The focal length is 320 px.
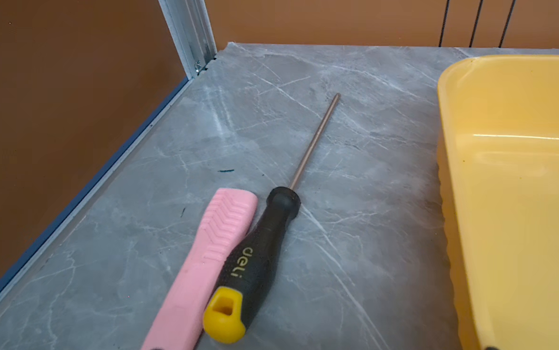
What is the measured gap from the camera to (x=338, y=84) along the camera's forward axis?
13.79 inches

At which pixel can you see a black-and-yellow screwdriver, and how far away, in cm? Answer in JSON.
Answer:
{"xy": [255, 260], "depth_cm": 18.0}

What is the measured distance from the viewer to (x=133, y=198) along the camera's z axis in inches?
10.83

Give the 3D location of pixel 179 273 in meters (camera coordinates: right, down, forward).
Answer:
(-0.059, 0.056, 0.204)

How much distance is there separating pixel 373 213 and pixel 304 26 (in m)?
0.31

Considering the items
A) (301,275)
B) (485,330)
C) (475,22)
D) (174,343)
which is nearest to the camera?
(485,330)

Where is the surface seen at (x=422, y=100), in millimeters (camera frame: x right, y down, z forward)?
(146, -71, 308)

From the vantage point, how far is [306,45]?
431 millimetres

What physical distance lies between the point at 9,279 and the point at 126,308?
128mm

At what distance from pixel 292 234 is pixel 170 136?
0.17 metres

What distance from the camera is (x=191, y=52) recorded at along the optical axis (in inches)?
19.08

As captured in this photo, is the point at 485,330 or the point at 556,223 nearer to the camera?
the point at 485,330

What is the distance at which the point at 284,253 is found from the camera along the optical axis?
0.696ft

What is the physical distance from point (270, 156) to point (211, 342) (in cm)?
14.8

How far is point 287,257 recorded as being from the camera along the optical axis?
20.9 centimetres

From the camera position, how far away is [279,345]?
0.564ft

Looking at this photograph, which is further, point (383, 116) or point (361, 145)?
point (383, 116)

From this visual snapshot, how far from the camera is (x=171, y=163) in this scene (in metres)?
0.30
